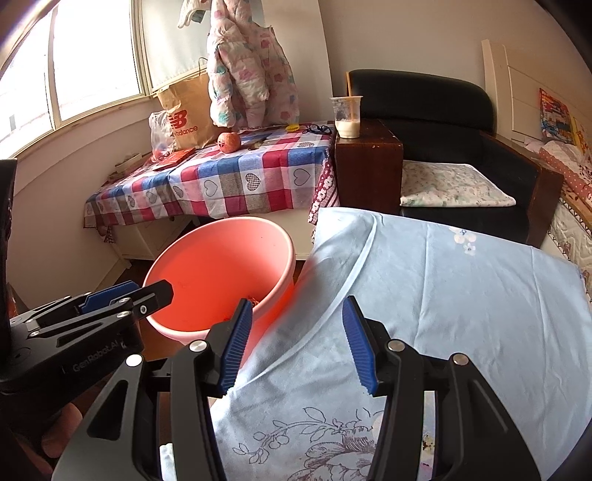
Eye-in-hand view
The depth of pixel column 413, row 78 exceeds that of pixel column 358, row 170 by 204 mm.
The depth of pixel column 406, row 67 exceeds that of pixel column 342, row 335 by 604 mm.
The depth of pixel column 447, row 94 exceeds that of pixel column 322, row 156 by 154 mm.
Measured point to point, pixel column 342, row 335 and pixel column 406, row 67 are 1311 mm apart.
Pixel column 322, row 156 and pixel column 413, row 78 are 757 mm apart.
